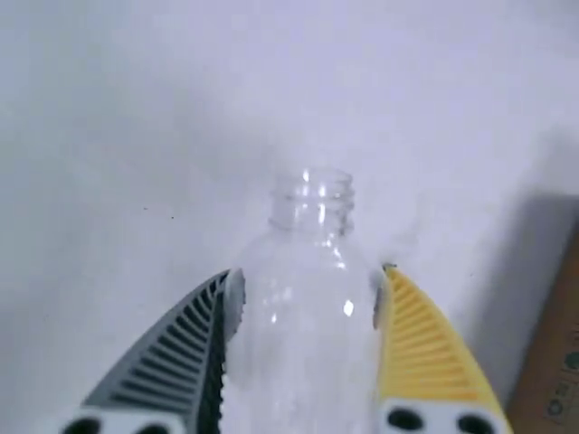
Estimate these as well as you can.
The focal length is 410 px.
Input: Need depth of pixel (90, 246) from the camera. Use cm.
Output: 18.3
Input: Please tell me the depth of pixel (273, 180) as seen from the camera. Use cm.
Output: 20.5
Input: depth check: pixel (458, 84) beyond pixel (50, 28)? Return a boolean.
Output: True
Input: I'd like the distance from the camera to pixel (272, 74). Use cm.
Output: 21.7
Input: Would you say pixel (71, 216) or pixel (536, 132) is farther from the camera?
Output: pixel (536, 132)
